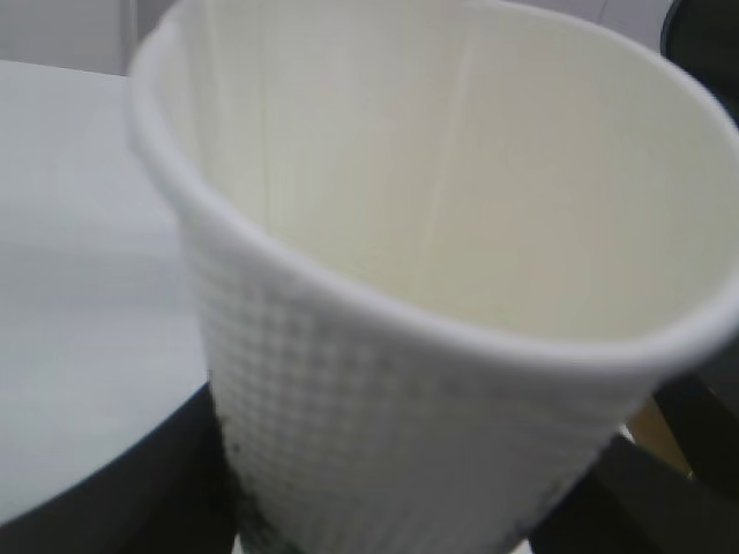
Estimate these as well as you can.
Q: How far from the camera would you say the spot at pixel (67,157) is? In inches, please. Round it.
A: 14
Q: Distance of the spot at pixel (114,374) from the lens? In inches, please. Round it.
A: 9
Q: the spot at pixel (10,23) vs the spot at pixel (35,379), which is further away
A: spot at pixel (10,23)
